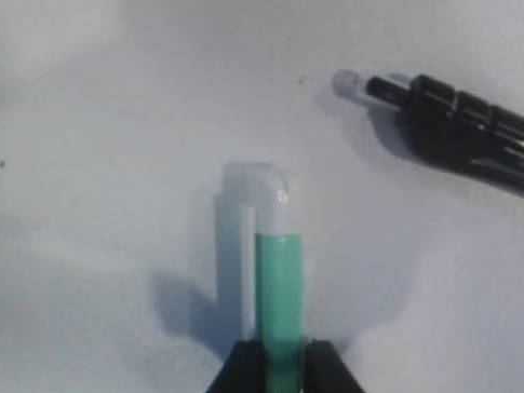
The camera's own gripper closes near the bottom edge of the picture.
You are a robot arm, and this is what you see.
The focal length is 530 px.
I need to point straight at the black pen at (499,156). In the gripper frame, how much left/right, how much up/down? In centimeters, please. It's 4.5cm right and 4.9cm up in the gripper's frame.
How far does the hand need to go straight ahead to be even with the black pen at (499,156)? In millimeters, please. 10mm from the fingertips.
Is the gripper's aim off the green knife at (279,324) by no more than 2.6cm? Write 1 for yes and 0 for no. 1
